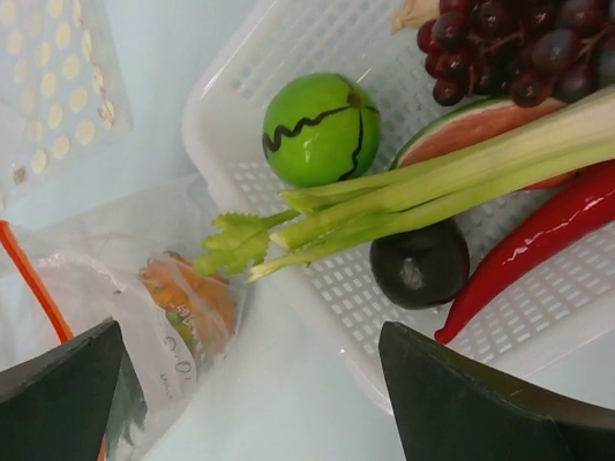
Is a left pan the correct fix for the dark round fruit located at 419,263 being off-centre?
A: yes
B: no
B
In the camera's image, would moving the dark round fruit located at 419,263 straight to the left head it toward the red chili pepper located at 534,248?
A: no
B: yes
A
A pointer held at the red chili pepper located at 534,248 should indicate the round green fruit located at 321,127. Which way in the image does it aim horizontally, right or left?
A: left
B: right
A
